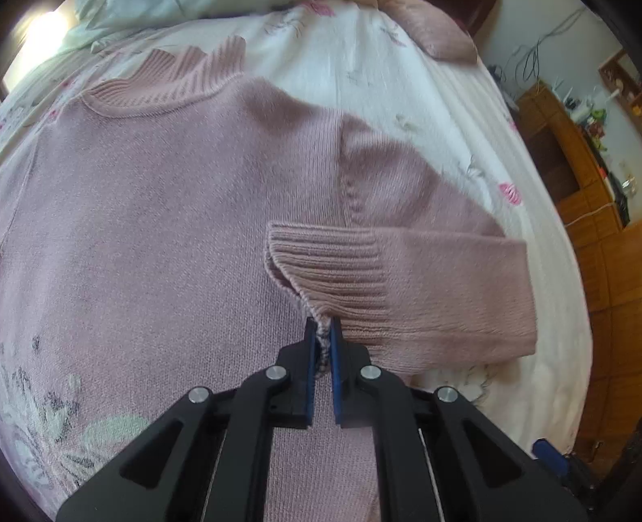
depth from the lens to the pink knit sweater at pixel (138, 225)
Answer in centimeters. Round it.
13
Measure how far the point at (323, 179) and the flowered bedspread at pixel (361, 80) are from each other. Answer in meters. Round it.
0.22
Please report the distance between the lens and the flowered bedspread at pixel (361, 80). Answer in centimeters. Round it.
26
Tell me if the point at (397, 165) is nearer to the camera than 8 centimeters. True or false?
False
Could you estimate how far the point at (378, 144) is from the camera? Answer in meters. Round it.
0.17
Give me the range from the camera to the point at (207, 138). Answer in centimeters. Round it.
14
